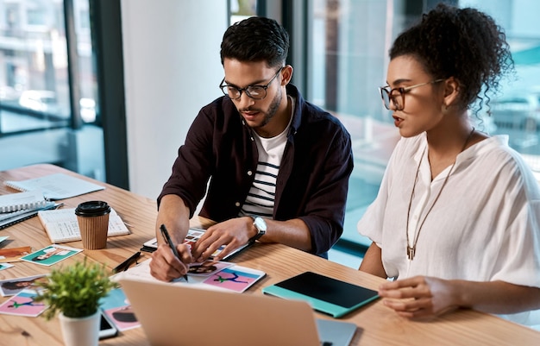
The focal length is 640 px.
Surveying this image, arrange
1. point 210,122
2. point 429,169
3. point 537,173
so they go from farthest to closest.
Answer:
point 537,173 → point 210,122 → point 429,169

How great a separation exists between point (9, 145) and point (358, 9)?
202 centimetres

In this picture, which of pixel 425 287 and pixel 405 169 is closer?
pixel 425 287

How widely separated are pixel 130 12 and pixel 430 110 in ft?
7.55

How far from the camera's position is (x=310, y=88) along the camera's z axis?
12.8 ft

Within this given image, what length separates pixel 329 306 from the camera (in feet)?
4.41

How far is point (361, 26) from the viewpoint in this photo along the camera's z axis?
11.7 feet

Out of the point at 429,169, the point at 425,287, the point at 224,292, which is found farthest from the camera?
the point at 429,169

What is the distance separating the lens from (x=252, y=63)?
1.93 meters

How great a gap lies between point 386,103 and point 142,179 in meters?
2.30

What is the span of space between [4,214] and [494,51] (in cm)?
149

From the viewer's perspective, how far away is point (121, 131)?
360cm

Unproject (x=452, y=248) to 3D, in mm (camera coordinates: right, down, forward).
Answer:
(438, 182, 1530)

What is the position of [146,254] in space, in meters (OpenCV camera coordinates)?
(-0.33, 0.22, 1.70)

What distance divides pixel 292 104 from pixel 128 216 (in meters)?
0.65

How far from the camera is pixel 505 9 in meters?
3.03

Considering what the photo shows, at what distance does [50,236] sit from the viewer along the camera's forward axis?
5.89ft

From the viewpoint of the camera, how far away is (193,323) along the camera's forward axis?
113 cm

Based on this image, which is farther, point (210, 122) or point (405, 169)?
point (210, 122)

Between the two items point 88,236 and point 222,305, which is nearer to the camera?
point 222,305

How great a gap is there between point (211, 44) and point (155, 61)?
353mm

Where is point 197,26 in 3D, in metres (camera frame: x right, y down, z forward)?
(-0.40, -0.81, 3.54)

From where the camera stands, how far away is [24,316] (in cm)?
134
